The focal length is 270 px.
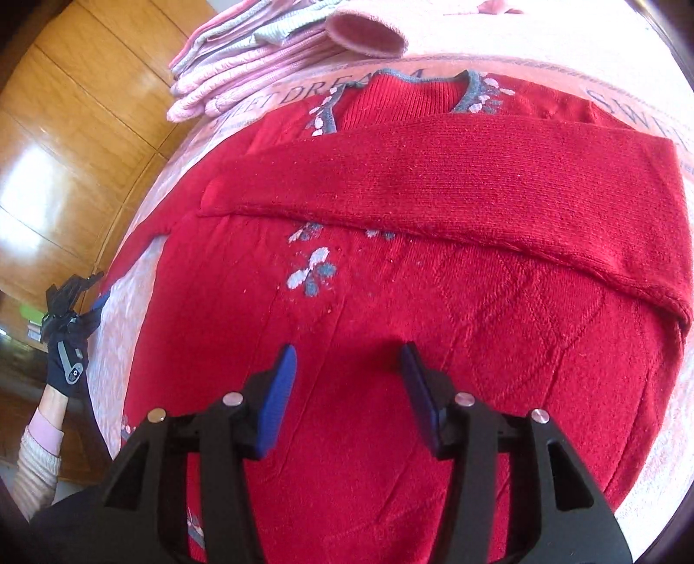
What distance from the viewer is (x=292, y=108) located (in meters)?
0.262

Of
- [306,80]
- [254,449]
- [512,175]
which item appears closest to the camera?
[254,449]

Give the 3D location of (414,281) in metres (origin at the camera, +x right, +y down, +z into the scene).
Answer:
(0.032, -0.001, 0.126)

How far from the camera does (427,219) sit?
12.4 cm

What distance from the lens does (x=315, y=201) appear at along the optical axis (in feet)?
0.537

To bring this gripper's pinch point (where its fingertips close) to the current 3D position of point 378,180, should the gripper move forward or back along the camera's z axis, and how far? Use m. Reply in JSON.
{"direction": "forward", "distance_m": 0.021}

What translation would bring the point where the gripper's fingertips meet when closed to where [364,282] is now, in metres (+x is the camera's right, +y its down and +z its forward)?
(0.007, -0.037, 0.008)

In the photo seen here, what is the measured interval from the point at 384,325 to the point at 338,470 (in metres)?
0.076

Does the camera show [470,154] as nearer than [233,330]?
Yes

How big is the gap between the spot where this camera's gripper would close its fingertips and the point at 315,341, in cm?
2.1

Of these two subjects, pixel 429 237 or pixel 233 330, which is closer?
pixel 429 237

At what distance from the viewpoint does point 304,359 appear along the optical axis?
5.34 inches

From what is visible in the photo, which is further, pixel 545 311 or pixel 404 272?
pixel 404 272

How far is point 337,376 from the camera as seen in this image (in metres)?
0.125

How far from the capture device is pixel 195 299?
19.7 centimetres

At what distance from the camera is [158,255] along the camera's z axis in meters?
0.270

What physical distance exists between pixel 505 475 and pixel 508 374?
4.6cm

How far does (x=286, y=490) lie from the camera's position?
0.111 m

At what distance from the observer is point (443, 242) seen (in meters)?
0.127

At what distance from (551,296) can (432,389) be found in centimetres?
7.1

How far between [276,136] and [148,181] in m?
1.510

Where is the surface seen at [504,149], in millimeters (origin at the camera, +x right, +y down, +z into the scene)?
(93, -81, 124)

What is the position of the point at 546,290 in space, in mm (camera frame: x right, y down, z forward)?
(89, 3, 96)

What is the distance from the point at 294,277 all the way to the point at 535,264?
13.3 cm

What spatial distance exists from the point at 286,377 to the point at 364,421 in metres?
0.042

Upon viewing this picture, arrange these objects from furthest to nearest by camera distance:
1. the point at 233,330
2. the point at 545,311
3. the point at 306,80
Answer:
the point at 306,80 → the point at 233,330 → the point at 545,311

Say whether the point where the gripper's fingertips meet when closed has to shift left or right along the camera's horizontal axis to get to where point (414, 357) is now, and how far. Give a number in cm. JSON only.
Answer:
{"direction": "right", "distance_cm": 2.5}
